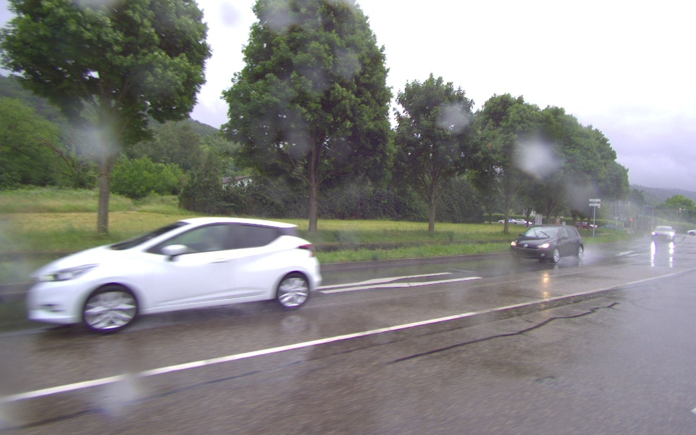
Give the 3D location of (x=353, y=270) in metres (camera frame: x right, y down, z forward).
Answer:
(0.10, 0.92, 6.84)

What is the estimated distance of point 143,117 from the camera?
15.3 m

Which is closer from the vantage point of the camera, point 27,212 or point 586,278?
point 586,278

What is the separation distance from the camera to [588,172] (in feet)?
116

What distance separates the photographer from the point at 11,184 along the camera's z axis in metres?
50.2

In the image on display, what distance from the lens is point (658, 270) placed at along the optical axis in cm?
1277

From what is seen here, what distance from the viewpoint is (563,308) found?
677 cm

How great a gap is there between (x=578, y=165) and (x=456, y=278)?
2953 centimetres

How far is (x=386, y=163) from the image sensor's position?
69.4 feet

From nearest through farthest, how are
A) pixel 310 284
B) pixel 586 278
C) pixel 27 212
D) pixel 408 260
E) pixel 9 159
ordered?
pixel 310 284 → pixel 586 278 → pixel 408 260 → pixel 27 212 → pixel 9 159

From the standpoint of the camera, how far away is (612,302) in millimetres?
7564

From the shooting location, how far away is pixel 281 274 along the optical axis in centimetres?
603

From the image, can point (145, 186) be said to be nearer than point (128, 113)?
No

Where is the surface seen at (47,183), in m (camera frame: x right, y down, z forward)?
(-37.85, -4.11, 47.87)

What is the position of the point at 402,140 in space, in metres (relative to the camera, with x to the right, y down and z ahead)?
(3.29, -4.46, 22.84)

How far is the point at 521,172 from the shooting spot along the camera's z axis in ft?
112

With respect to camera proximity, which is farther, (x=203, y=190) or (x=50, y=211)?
(x=203, y=190)

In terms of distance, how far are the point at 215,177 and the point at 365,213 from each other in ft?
82.1

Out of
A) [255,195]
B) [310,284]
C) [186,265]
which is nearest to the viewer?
[186,265]

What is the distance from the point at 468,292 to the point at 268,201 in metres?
42.8

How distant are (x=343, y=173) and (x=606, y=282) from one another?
50.2 ft

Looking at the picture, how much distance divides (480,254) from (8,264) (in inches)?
617

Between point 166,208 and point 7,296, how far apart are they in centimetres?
3534
